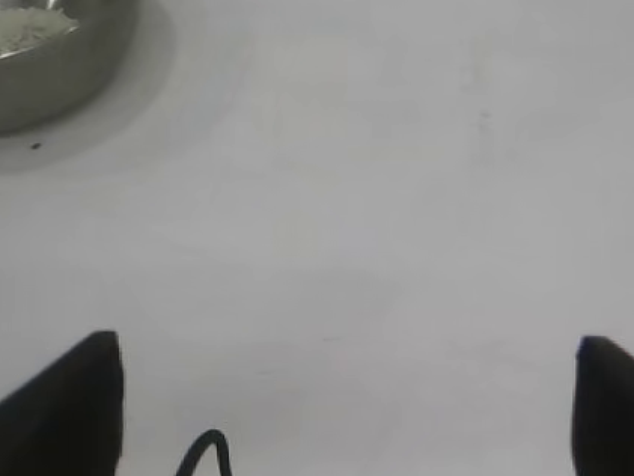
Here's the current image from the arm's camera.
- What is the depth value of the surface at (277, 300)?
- 15.6 inches
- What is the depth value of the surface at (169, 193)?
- 17.4 inches
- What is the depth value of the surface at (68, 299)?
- 15.8 inches
